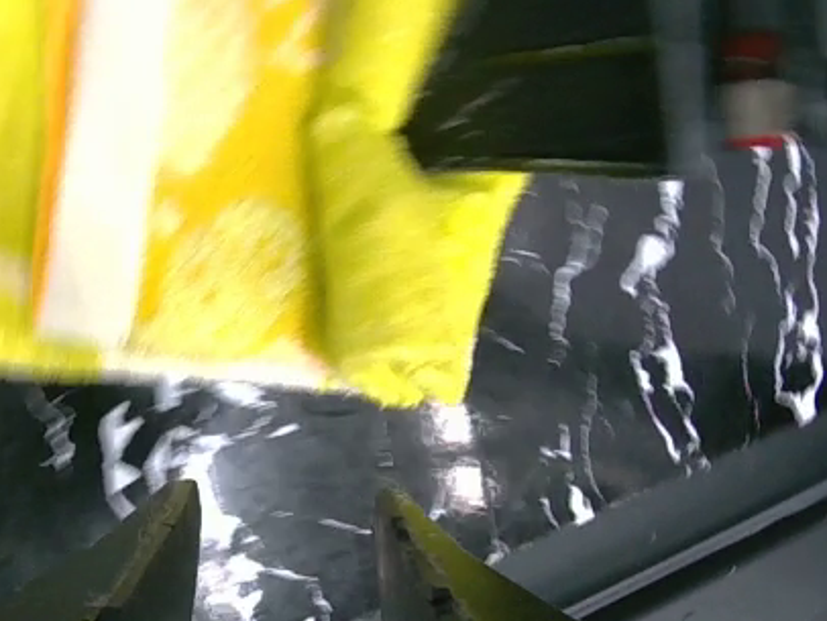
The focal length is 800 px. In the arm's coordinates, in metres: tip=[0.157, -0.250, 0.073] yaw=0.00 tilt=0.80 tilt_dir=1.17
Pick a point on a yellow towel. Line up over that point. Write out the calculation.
Yellow towel: at (308, 261)
Spot straight below the gripper: (194, 448)
Gap right in the picture ≈ 0.025 m
Gap up in the picture ≈ 0.049 m
Picture right, in the arm's axes = (cos(yaw), sin(yaw)) = (cos(0.00), sin(0.00)) = (1.000, 0.000)
Picture up, in the arm's axes = (-sin(yaw), cos(yaw)) = (0.000, 1.000)
Move = gap right × picture right + gap up × picture up = 0.025 × (1.000, 0.000) + 0.049 × (0.000, 1.000) = (0.025, 0.049) m
New position = tip + move = (0.157, -0.250) + (0.025, 0.049) = (0.182, -0.201) m
Length of the move = √(0.025² + 0.049²) = 0.055 m
Already lined up (within 0.02 m)? 0.055 ≥ 0.02, so no
